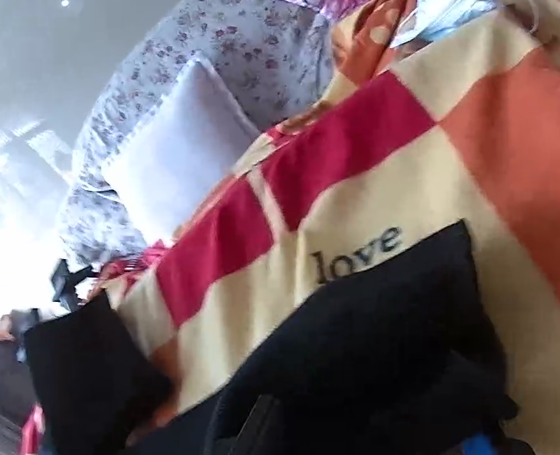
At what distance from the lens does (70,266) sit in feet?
3.697

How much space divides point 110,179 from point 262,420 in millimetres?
1015

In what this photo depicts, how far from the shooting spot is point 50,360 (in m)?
0.284

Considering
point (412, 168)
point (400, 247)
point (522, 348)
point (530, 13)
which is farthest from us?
point (530, 13)

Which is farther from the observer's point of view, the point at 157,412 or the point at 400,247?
the point at 157,412

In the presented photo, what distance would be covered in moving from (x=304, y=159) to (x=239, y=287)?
9.8 centimetres

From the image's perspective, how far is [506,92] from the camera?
0.187 meters

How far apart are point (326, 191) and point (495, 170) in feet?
0.360

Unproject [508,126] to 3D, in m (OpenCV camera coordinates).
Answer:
(0.113, -0.057, 0.175)

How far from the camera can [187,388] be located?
0.848 ft

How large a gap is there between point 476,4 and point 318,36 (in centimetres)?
62.0

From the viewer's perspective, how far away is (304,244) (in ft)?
0.773

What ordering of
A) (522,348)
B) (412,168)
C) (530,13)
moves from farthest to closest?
(530,13)
(412,168)
(522,348)

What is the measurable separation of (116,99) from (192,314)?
0.897 m

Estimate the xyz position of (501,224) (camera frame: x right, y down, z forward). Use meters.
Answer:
(0.093, -0.004, 0.149)

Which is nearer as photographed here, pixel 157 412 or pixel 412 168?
pixel 412 168

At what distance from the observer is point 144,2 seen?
1072 millimetres

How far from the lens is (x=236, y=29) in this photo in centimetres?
86.0

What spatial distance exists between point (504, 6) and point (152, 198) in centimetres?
77.2

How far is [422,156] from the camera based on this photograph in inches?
8.58

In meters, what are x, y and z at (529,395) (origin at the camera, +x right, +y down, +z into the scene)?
(0.076, 0.051, 0.096)

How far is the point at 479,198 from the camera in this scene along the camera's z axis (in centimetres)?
16.7
